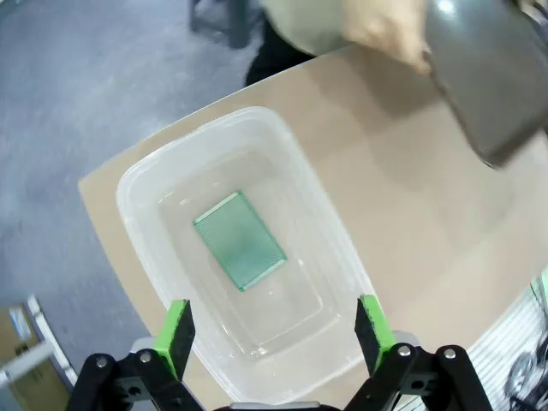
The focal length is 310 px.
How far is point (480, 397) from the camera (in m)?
0.067
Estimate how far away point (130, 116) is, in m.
1.265
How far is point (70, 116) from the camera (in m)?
1.230
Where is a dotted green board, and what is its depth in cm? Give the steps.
Pixel: (231, 229)
Edges: (215, 206), (264, 276)
Span in the image = √((264 - 215)² + (276 - 206)²) = 85 px
Real span ≈ 11.9 cm
Depth = focal length × real span / span in the image = 310 × 11.9 / 85 = 43.4 cm
